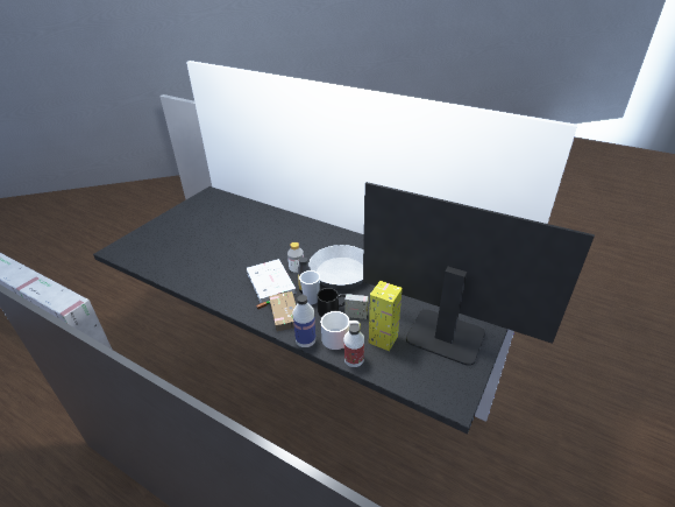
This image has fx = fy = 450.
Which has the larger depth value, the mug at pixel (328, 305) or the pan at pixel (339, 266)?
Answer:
pan
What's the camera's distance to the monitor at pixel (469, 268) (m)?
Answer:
1.24
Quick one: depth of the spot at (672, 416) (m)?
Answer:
2.16
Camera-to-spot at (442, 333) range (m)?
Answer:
1.38
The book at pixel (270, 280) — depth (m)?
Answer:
1.63
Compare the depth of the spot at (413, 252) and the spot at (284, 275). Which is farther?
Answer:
spot at (284, 275)
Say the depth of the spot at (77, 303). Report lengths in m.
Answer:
2.24
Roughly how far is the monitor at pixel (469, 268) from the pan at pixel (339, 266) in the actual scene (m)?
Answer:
0.60
